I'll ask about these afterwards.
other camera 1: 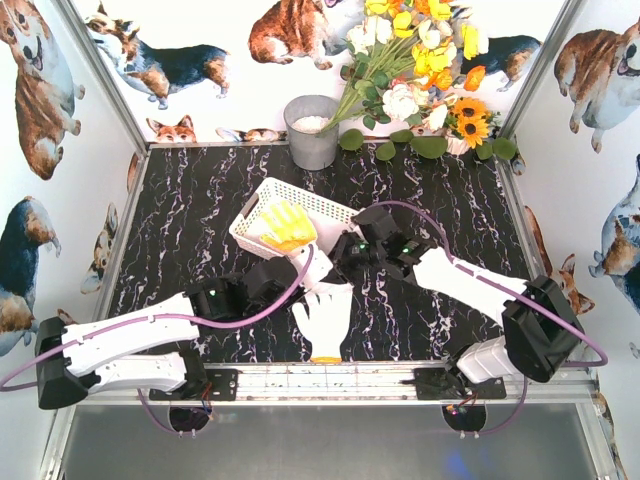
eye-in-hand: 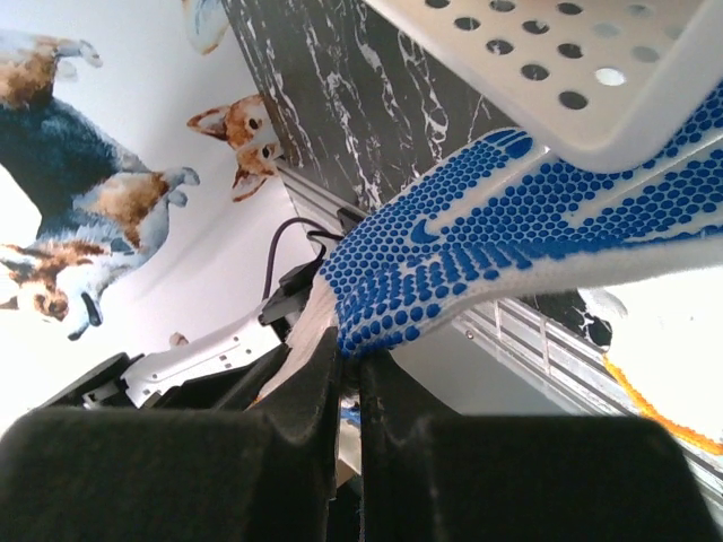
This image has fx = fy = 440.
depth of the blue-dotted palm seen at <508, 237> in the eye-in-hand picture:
133 mm
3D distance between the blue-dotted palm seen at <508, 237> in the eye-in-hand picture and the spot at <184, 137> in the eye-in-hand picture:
616 mm
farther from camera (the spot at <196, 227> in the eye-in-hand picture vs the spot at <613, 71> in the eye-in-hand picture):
the spot at <196, 227> in the eye-in-hand picture
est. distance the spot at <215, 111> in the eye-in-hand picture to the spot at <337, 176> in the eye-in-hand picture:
250 mm
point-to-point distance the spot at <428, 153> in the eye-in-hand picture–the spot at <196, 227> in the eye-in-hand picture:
479 mm
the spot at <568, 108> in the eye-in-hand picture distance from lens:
122 mm
